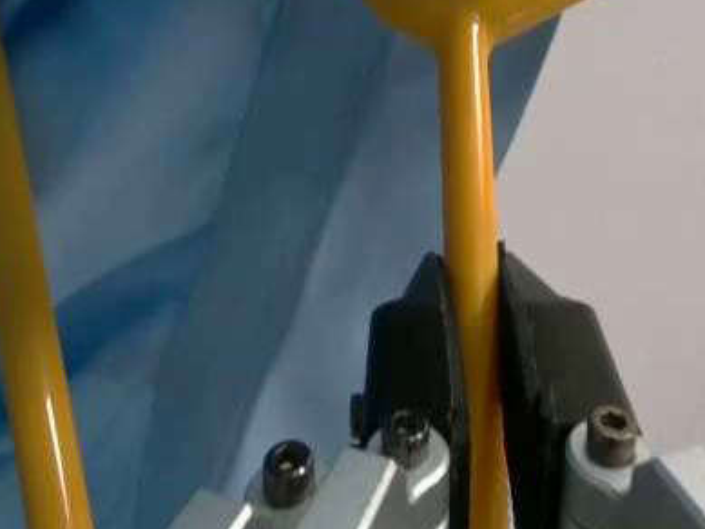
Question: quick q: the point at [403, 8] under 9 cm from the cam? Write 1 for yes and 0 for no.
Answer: 0

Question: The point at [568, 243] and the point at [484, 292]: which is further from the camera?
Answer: the point at [568, 243]

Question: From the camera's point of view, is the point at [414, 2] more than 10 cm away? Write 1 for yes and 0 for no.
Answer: 1

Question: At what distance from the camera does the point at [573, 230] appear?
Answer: 52.5 cm

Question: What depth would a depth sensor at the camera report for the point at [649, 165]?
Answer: 51.4 cm

